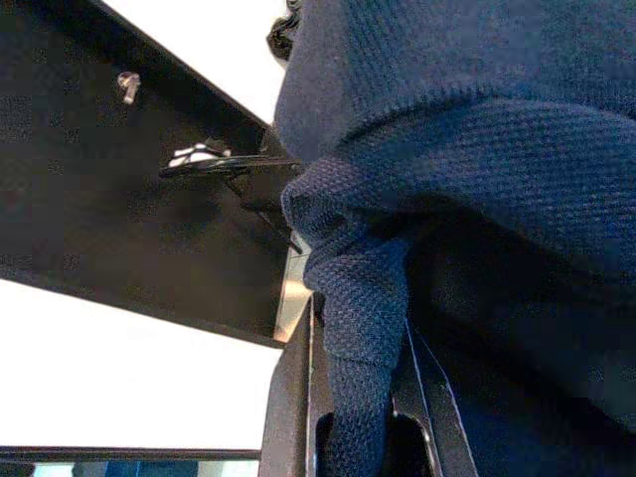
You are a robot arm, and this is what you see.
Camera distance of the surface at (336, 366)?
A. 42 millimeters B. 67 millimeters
B
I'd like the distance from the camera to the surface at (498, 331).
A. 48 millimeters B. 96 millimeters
B
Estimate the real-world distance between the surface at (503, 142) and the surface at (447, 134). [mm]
11 millimeters.
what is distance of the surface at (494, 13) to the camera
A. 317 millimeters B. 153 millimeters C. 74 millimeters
C
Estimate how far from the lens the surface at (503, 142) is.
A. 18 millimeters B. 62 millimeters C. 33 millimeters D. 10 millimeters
B
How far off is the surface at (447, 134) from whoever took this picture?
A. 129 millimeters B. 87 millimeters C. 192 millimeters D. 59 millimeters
D
